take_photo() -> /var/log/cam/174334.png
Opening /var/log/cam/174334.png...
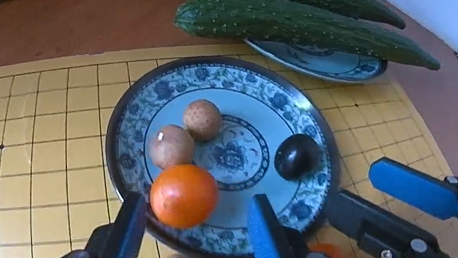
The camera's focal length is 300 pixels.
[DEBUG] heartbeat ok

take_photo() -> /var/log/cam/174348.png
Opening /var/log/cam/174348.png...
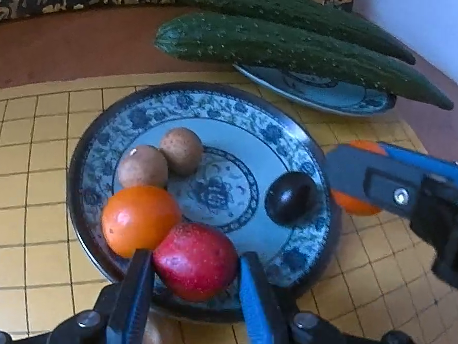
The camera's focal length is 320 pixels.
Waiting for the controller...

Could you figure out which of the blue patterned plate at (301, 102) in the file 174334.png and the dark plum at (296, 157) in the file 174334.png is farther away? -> blue patterned plate
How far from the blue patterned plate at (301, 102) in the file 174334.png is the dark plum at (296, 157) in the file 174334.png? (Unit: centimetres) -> 6.0
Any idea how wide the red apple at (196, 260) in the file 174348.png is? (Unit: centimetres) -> 3.0
